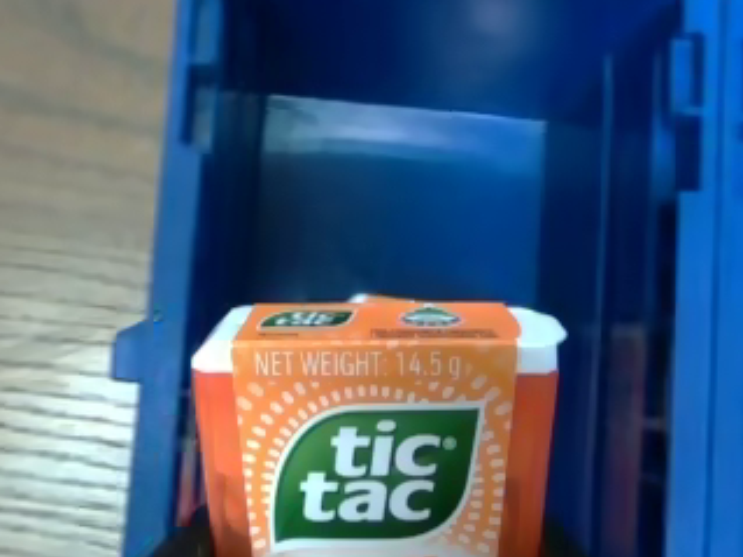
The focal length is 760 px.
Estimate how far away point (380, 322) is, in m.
0.077
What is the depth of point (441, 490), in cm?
7.4
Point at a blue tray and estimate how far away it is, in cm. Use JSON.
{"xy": [457, 134], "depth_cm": 21.2}
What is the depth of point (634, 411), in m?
0.143
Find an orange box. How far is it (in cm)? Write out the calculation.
Pixel: (373, 404)
Edge pixels: (208, 497), (543, 497)
Size in the image = 543 - 208 = 335 px
Physical size ~ 3.4 cm
Distance from the camera = focal length * physical size / size in the image = 760 * 3.4 / 335 = 7.7 cm
